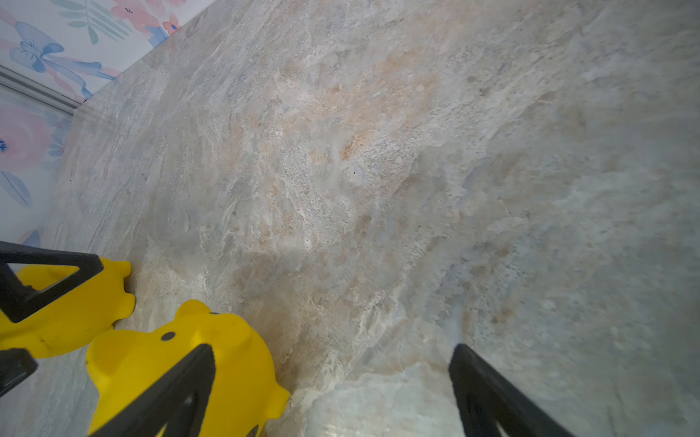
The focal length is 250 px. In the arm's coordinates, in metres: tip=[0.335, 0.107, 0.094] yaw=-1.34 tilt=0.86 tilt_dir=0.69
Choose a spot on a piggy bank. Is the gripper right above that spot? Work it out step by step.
Piggy bank: at (129, 357)
Spot straight below the gripper: (393, 331)
Offset right in the image ≈ -0.126 m
Offset up in the image ≈ -0.011 m
Image right, in the arm's axes = (cos(yaw), sin(yaw)) = (cos(-1.34), sin(-1.34)) = (0.229, -0.973)
Image up, in the arm's axes = (-sin(yaw), cos(yaw)) = (0.973, 0.229)
Move = offset right × image right + offset up × image up = -0.126 × (0.229, -0.973) + (-0.011) × (0.973, 0.229) = (-0.040, 0.120) m
New position = tip + move = (0.335, 0.107) + (-0.040, 0.120) = (0.295, 0.227) m
Distance to move = √((-0.040)² + 0.120²) = 0.126 m
Lined up (within 0.02 m)? 0.126 ≥ 0.02, so no
